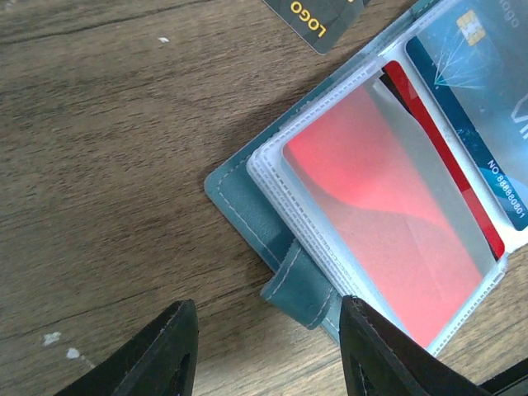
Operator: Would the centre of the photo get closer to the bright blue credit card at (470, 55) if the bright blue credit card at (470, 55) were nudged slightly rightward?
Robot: no
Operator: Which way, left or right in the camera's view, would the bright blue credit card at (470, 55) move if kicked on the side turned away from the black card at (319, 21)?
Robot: left
